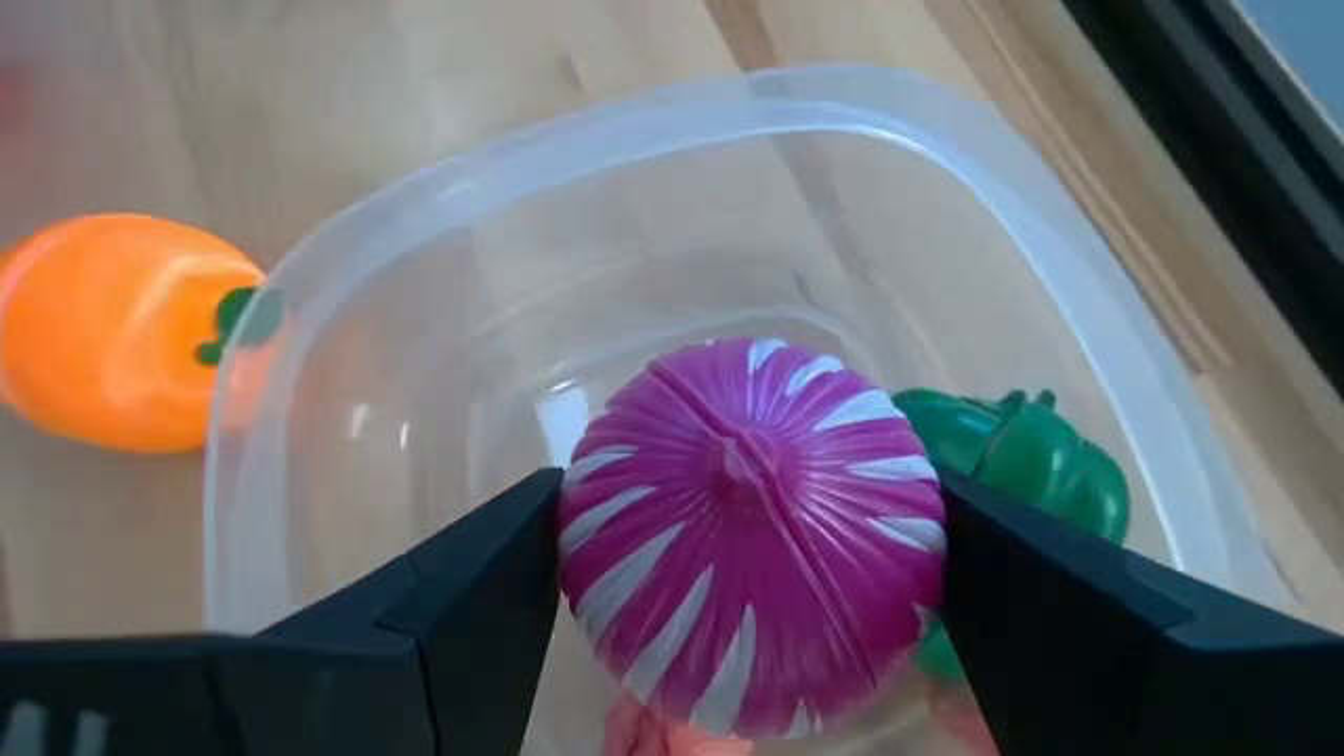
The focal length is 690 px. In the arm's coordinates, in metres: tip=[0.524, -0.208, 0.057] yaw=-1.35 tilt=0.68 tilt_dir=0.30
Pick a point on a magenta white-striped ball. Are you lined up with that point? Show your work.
Magenta white-striped ball: at (752, 547)
Where the gripper would land if lowered vertically: (754, 500)
Offset right in the image ≈ -0.002 m
Offset up in the image ≈ -0.010 m
Image right, in the arm's axes = (cos(yaw), sin(yaw)) = (cos(-1.35), sin(-1.35)) = (0.219, -0.976)
Image up, in the arm's axes = (-sin(yaw), cos(yaw)) = (0.976, 0.219)
Move = offset right · image right + offset up · image up = -0.002 · (0.219, -0.976) + (-0.010) · (0.976, 0.219) = (-0.010, 0.000) m
Target = tip + move = (0.524, -0.208) + (-0.010, 0.000) = (0.514, -0.208) m
Length of the move = √((-0.010)² + 0.000²) = 0.010 m
Lined up (within 0.02 m)? 0.010 < 0.02, so yes
